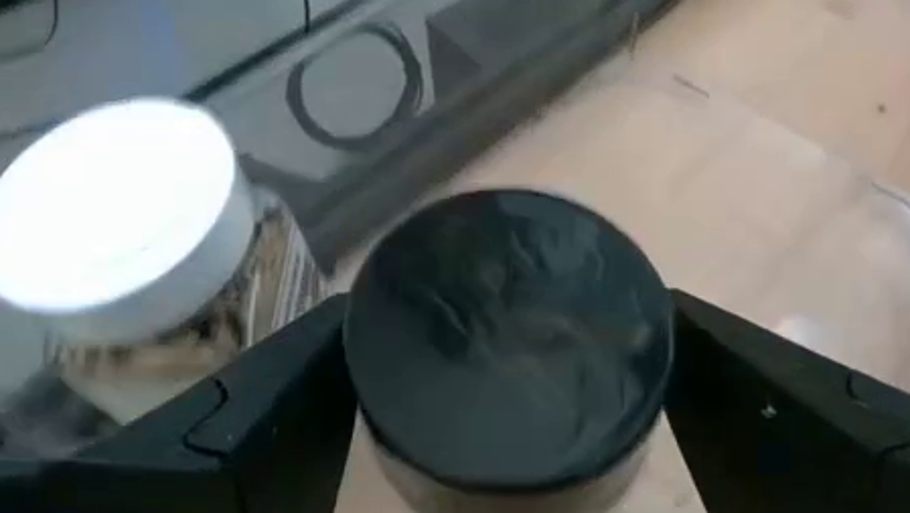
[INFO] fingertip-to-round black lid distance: 28 mm
